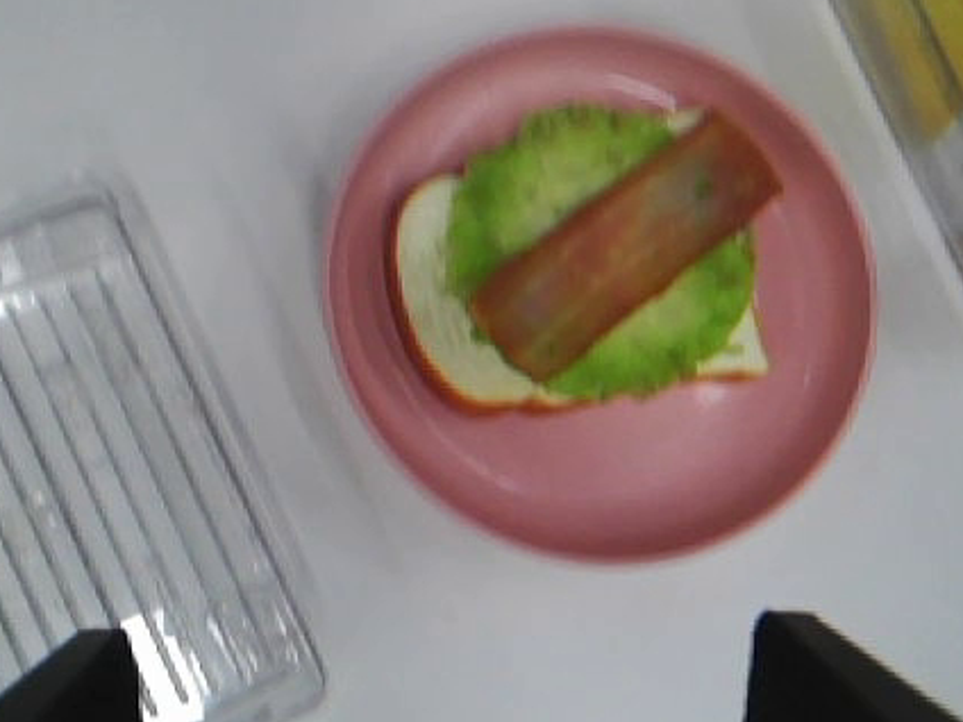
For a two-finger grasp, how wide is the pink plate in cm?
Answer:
20.6 centimetres
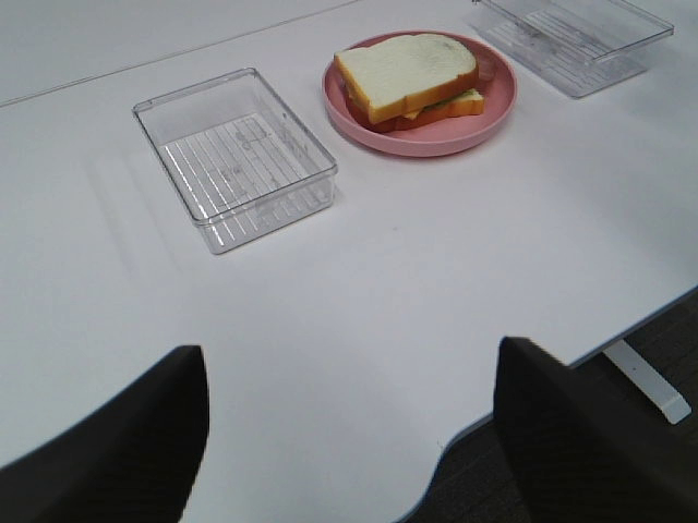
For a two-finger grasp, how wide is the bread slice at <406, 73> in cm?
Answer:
13.8 centimetres
